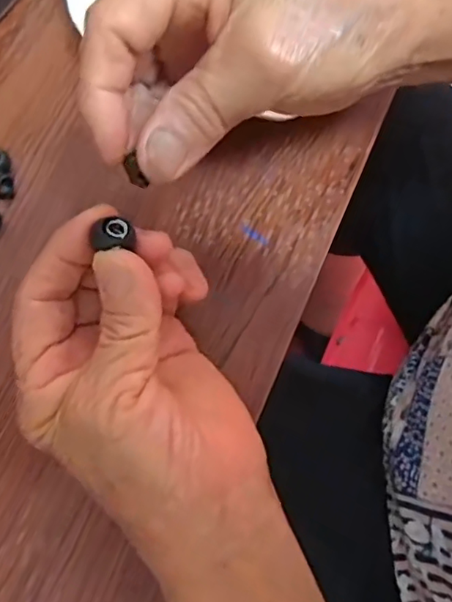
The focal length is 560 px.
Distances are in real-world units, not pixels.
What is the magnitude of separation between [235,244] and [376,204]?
0.219 metres

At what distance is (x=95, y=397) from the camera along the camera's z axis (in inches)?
7.25

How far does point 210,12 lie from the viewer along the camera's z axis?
0.170 m

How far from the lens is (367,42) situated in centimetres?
17.6

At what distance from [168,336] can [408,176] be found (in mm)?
298

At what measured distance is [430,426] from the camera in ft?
1.108

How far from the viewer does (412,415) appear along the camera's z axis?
13.95 inches

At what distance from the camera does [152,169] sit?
0.185 meters

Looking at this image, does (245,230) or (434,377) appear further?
(434,377)

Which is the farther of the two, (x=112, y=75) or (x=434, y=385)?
(x=434, y=385)

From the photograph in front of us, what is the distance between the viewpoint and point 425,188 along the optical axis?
17.84 inches

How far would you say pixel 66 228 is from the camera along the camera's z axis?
0.636 ft

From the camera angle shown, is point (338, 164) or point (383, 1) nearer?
point (383, 1)

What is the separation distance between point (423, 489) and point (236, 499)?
168 millimetres

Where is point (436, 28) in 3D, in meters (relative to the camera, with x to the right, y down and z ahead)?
(0.074, -0.096, 0.194)

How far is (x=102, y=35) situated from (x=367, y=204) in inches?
13.39

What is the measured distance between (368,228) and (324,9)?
318 mm

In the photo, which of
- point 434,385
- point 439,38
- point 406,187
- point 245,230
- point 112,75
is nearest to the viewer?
point 112,75

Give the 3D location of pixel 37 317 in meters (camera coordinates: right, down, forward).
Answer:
(-0.068, 0.005, 0.198)

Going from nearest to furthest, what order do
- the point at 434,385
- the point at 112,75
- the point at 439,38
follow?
the point at 112,75 < the point at 439,38 < the point at 434,385

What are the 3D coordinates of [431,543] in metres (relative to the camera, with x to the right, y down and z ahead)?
(0.107, 0.125, 0.322)

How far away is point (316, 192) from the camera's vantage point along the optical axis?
0.294 meters
